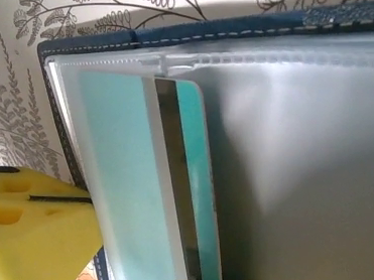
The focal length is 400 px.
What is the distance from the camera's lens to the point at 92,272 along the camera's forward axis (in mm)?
174

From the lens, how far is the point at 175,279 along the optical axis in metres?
0.104

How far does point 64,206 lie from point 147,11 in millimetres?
69

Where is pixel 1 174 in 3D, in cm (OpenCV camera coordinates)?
(-6.8, 1.3, 14.6)

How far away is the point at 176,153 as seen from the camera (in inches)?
3.53

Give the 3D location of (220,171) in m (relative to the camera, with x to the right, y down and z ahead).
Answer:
(0.007, 0.007, 0.086)

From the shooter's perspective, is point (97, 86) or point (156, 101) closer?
point (156, 101)

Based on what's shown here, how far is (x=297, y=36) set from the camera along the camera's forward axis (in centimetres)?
6.7

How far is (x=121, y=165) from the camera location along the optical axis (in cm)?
11.2

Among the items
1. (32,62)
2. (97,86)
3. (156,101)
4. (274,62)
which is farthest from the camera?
(32,62)

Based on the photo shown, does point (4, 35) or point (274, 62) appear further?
point (4, 35)

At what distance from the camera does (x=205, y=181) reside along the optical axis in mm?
81

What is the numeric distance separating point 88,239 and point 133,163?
4.1cm

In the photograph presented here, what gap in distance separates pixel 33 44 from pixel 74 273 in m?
0.085

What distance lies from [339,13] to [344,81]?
11 millimetres

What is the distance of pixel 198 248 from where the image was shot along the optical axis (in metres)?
0.091

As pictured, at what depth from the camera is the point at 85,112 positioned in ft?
0.398

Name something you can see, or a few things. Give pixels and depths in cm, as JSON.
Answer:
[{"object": "teal card", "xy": [118, 182], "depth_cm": 11.6}]
